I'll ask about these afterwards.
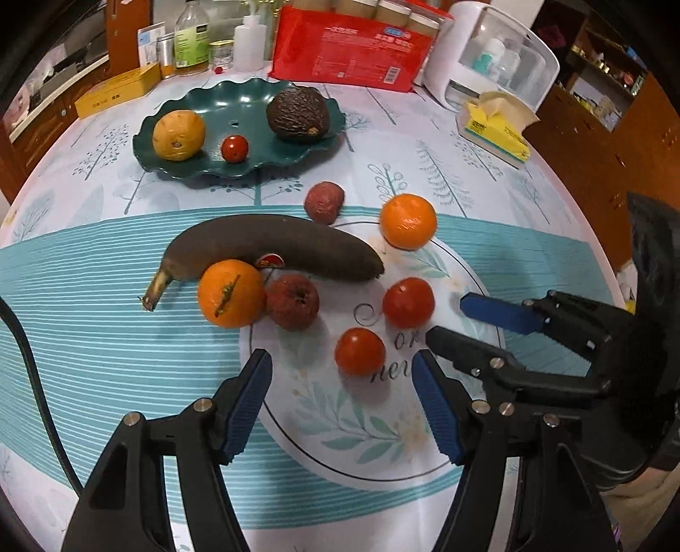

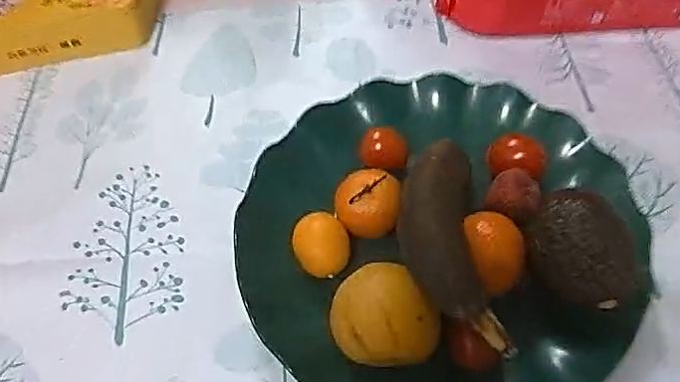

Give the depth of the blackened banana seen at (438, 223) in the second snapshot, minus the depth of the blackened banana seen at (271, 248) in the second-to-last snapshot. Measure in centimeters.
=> 14.4
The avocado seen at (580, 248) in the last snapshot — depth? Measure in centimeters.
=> 29.9
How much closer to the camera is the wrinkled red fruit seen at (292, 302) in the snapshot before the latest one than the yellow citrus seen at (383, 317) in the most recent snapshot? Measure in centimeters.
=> 14.6
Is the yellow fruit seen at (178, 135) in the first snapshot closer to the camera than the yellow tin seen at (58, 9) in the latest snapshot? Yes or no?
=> Yes
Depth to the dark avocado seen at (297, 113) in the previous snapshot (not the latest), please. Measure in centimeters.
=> 19.6
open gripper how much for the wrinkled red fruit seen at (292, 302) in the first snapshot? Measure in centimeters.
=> 3.0
